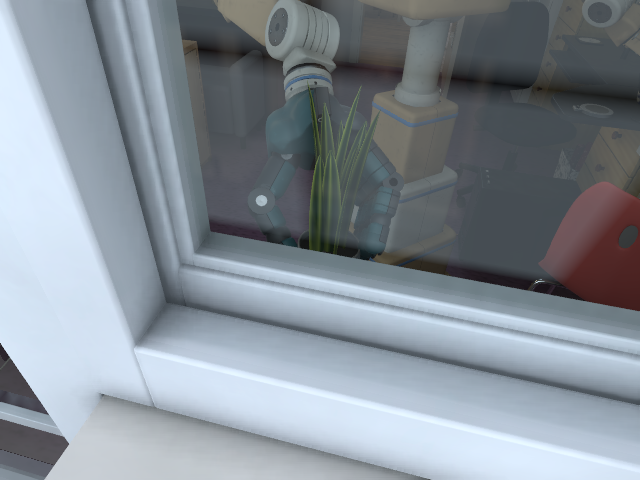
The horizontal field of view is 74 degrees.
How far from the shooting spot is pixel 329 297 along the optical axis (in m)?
0.368

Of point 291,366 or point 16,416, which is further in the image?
point 16,416

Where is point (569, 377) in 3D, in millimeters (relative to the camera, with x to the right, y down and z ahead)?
(209, 115, 356)

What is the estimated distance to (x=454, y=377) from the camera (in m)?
0.361

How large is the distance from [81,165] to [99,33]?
8.4 cm

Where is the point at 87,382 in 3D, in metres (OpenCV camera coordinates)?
(-0.236, 0.145, 0.431)

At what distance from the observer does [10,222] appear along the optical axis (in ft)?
0.993

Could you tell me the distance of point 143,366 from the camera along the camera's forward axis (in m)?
0.384

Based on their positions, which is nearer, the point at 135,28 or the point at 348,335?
the point at 135,28

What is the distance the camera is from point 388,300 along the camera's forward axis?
360mm

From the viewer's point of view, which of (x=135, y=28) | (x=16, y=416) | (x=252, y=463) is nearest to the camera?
(x=135, y=28)

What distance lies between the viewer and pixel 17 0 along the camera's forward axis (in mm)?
209

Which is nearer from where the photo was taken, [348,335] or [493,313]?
[493,313]

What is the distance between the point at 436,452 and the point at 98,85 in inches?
14.85

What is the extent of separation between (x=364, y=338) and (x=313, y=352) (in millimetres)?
49

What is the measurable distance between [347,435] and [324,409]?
40 millimetres

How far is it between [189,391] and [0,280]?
0.604ft

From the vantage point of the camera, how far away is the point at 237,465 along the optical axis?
0.393 metres

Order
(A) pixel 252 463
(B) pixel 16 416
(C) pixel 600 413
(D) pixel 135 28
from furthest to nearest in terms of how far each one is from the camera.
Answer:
(B) pixel 16 416 → (A) pixel 252 463 → (C) pixel 600 413 → (D) pixel 135 28

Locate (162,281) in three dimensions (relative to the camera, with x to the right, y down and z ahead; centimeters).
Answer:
(-15.0, 4.0, 40.5)

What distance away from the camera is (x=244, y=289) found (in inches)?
15.12

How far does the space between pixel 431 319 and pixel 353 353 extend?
7.5 cm

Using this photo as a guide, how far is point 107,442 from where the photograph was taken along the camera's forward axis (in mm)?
404
